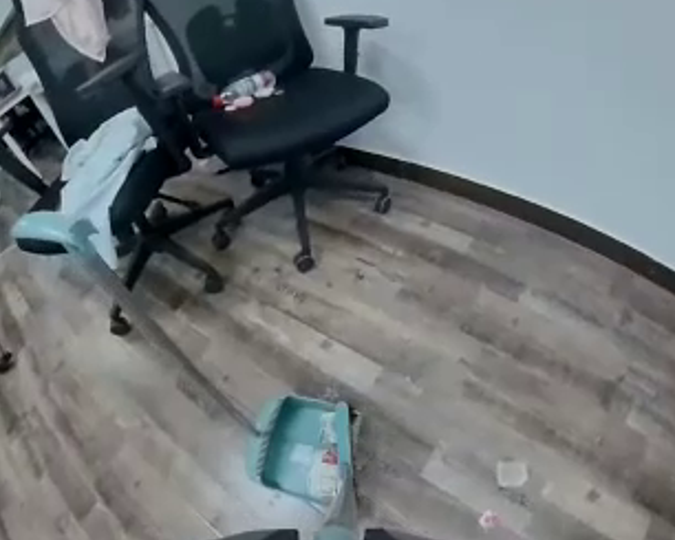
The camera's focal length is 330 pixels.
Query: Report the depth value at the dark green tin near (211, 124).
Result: I don't see any dark green tin in this image.
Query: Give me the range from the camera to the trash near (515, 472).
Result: The trash near (515, 472) sits about 0.620 m away.
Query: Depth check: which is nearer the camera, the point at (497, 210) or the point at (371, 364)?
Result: The nearer one is the point at (371, 364).
